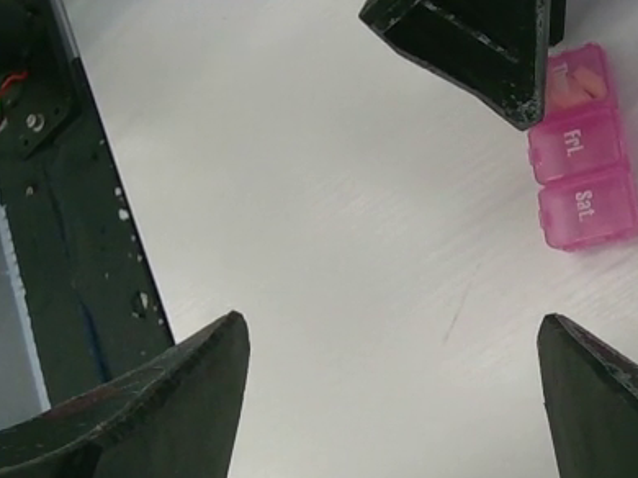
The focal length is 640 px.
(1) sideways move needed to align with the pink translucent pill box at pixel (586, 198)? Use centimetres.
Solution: 7.7 cm right
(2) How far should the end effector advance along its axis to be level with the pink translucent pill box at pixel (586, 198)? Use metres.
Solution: 0.106 m
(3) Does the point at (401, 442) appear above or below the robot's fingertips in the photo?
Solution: below
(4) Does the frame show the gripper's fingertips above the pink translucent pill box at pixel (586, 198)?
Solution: no
